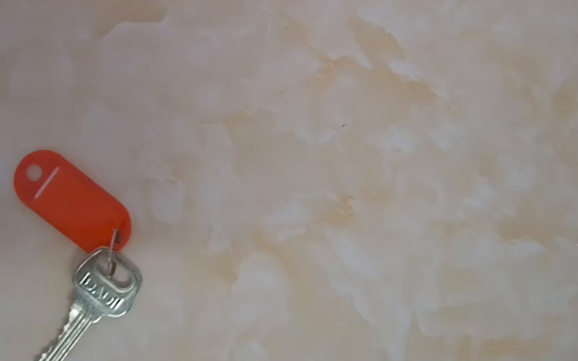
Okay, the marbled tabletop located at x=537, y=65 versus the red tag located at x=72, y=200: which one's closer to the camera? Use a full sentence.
Of the two, the marbled tabletop located at x=537, y=65 and the red tag located at x=72, y=200, the one nearest the camera is the red tag.
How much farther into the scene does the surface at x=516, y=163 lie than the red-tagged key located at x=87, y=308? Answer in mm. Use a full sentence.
Subtracting the depth of the red-tagged key located at x=87, y=308 from that of the surface at x=516, y=163 gives 67 millimetres.
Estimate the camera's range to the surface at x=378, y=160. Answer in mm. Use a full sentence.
The surface at x=378, y=160 has a depth from the camera of 207 millimetres.
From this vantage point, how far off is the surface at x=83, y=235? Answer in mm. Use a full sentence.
The camera is separated from the surface at x=83, y=235 by 162 millimetres.
